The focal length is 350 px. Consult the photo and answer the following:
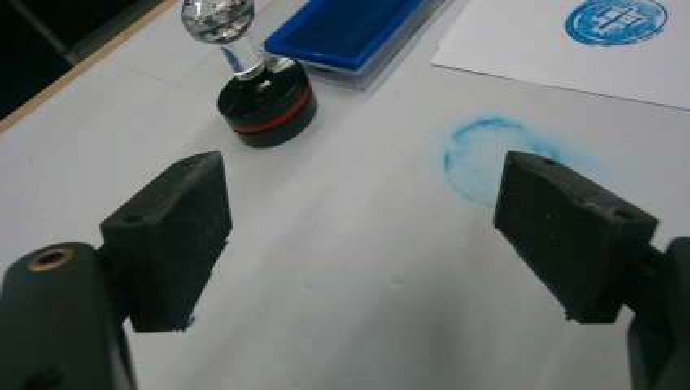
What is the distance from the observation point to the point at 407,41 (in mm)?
218

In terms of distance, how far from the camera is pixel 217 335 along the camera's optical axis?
142 millimetres

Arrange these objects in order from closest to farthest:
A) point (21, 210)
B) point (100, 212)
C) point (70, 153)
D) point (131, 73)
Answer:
point (100, 212) → point (21, 210) → point (70, 153) → point (131, 73)

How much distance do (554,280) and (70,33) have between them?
70.06 inches

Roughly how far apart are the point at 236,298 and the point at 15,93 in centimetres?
171.3

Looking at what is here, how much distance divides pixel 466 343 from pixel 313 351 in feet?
0.175

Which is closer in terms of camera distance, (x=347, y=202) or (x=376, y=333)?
(x=376, y=333)

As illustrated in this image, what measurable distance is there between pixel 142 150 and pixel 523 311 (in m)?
0.240

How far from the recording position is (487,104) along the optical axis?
171mm

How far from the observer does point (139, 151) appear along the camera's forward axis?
236 mm

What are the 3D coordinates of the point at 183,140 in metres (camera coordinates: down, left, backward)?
(-0.036, 0.106, -0.229)

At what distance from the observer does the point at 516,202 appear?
0.097 meters

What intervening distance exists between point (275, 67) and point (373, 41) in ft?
0.194

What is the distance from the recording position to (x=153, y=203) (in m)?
0.073

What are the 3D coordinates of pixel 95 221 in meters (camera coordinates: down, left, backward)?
(0.016, 0.147, -0.206)

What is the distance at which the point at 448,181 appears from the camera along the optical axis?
153 millimetres

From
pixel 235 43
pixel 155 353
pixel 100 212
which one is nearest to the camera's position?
pixel 155 353

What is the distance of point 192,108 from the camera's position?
24.9 cm

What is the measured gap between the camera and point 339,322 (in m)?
0.131

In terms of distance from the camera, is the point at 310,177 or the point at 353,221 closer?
the point at 353,221

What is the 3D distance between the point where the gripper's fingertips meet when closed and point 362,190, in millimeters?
56

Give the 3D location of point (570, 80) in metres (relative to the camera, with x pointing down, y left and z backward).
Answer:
(-0.054, -0.106, -0.165)

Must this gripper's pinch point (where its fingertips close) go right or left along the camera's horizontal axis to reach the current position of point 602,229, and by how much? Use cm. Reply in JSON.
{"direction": "right", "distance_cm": 4.6}

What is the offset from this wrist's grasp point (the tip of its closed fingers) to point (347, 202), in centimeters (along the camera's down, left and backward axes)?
(0.8, 0.4, -5.4)

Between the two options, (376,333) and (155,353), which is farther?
(155,353)

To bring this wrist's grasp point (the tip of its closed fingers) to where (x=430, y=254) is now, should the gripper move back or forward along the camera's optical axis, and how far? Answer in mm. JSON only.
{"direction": "forward", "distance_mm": 29}

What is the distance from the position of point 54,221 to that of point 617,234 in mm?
278
